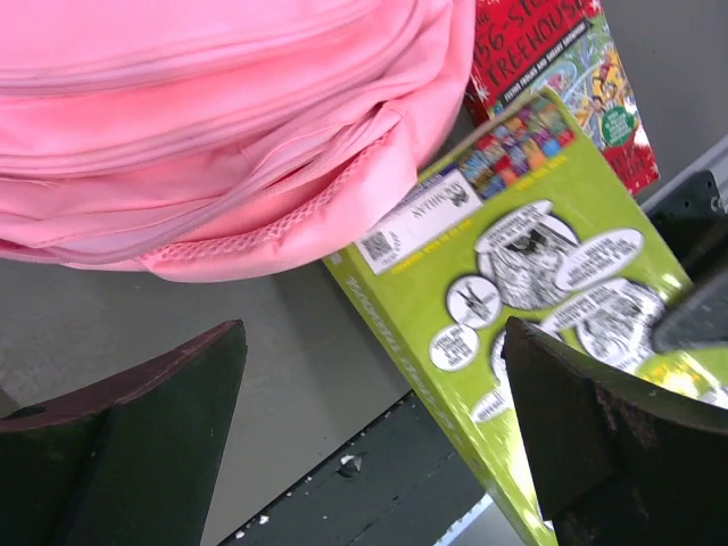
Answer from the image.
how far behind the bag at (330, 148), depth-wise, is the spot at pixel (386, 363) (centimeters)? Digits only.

12.6

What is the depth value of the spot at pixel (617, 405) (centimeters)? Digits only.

7.8

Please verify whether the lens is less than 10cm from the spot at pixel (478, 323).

no

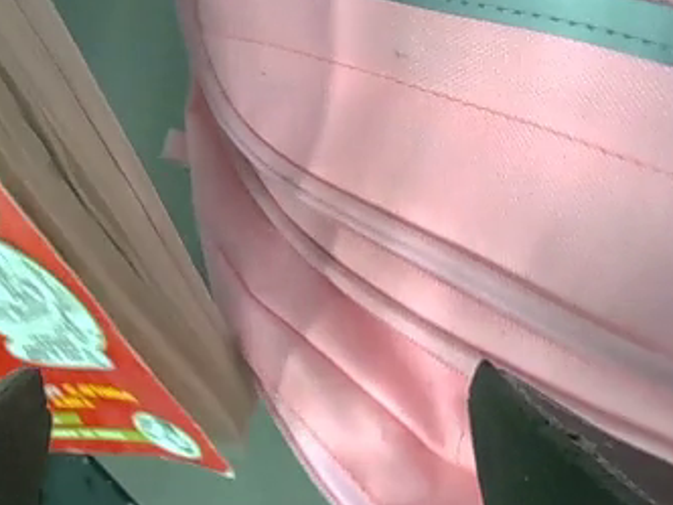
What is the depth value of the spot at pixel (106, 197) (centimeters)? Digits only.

18.2

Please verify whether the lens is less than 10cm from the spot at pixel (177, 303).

no

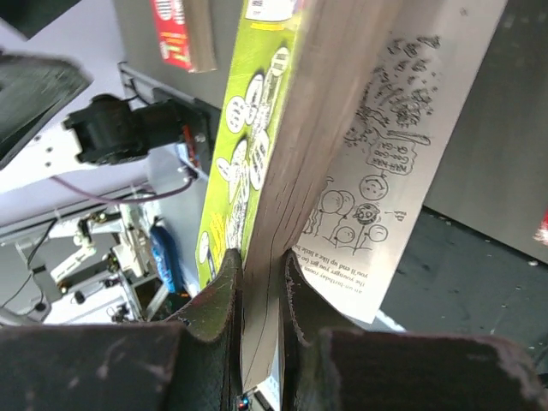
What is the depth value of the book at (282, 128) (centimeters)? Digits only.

10.5

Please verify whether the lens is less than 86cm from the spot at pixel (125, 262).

no

